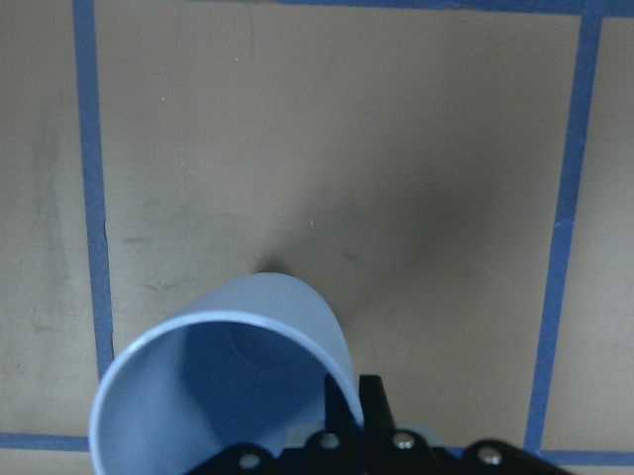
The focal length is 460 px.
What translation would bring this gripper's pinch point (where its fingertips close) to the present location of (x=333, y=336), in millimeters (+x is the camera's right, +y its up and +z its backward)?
(-7, 23, -3)

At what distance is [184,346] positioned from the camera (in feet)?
0.638

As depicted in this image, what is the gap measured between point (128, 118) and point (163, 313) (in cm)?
9.8

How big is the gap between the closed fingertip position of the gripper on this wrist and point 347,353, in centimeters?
1.8

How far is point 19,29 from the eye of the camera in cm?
20.8

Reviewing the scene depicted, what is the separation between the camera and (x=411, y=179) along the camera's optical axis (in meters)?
0.222

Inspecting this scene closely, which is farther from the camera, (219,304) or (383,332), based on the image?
(383,332)

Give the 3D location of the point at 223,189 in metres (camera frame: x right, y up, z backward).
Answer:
(-0.046, 0.024, -0.223)

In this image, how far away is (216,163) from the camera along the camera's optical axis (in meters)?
0.221

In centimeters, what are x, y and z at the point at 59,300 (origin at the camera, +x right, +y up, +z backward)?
(-13.2, -3.1, -23.5)

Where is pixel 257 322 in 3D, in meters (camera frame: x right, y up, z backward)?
(-0.018, -0.024, -0.135)

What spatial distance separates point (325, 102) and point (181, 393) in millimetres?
142

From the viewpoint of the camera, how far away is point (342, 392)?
0.430 ft

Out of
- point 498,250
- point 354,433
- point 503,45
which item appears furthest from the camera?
point 498,250

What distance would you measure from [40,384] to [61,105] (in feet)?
0.481

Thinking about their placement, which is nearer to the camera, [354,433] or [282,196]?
[354,433]

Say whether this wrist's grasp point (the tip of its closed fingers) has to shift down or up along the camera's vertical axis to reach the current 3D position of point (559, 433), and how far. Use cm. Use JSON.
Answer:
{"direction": "down", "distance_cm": 4.9}

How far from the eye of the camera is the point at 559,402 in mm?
247

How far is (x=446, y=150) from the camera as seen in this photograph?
219 millimetres

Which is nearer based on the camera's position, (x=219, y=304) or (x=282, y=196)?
(x=219, y=304)

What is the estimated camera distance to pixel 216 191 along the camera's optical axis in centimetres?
22.4

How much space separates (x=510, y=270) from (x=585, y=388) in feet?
0.263

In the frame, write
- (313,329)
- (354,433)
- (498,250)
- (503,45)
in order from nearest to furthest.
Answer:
(354,433) < (313,329) < (503,45) < (498,250)

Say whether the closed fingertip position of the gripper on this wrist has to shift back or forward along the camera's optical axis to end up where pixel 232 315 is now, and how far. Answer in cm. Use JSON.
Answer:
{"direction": "back", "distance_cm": 2.5}

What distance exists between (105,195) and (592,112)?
23.6 cm

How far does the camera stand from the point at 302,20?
0.680 ft

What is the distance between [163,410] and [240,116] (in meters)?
0.132
